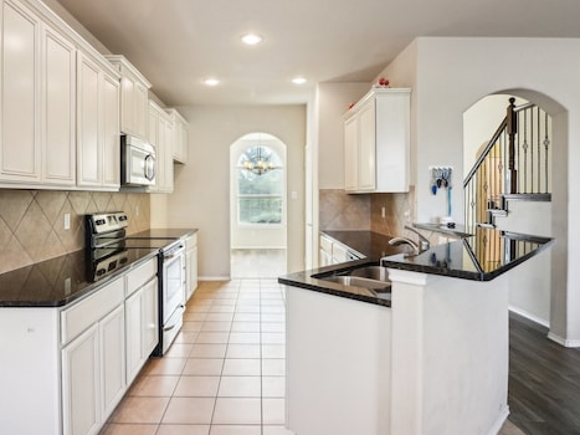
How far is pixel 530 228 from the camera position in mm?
3829

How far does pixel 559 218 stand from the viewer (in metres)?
3.32

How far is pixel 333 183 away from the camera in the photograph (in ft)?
14.3

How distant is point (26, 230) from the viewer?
1.96 meters

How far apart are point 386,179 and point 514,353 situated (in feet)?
5.78

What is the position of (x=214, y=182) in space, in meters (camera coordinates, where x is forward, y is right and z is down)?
(5.27, -1.19, -0.56)

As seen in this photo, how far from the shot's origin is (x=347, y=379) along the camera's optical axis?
1.54 m

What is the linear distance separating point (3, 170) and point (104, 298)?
81 cm

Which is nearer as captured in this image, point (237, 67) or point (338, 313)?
point (338, 313)

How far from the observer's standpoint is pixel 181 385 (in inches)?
96.7

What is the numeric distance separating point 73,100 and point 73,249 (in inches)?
46.6

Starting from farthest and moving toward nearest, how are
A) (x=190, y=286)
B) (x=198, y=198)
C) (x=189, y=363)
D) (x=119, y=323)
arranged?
(x=198, y=198) → (x=190, y=286) → (x=189, y=363) → (x=119, y=323)

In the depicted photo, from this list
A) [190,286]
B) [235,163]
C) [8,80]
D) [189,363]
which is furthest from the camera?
[235,163]

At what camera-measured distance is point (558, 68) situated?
3.19 meters

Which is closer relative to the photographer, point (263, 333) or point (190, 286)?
point (263, 333)

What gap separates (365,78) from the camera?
164 inches

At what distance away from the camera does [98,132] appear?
2.20 m

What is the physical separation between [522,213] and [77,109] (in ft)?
13.9

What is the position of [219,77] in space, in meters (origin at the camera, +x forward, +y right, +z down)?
(3.91, -0.84, -1.64)

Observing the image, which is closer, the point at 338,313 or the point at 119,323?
the point at 338,313

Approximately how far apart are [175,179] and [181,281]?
228cm

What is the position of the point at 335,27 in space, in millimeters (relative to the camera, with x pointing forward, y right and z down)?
(2789, 365, -1549)

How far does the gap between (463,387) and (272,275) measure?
444cm
